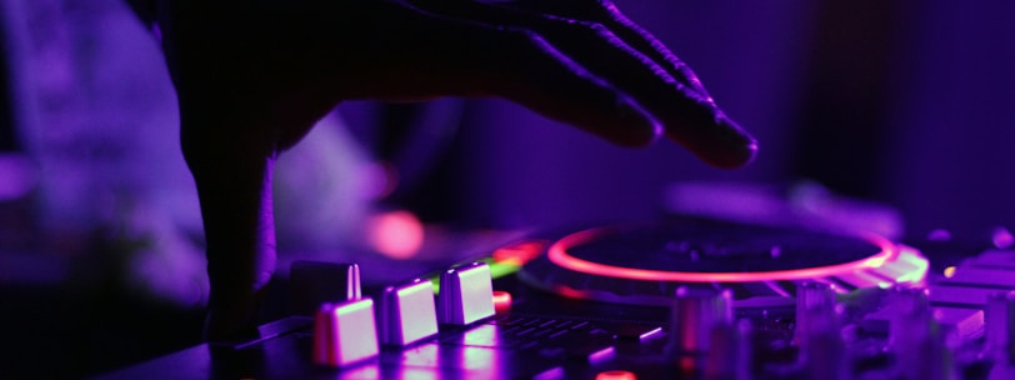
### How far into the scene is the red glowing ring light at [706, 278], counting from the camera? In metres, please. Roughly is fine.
0.54

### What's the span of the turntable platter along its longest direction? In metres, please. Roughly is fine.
0.15

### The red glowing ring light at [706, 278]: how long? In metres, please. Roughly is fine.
0.13

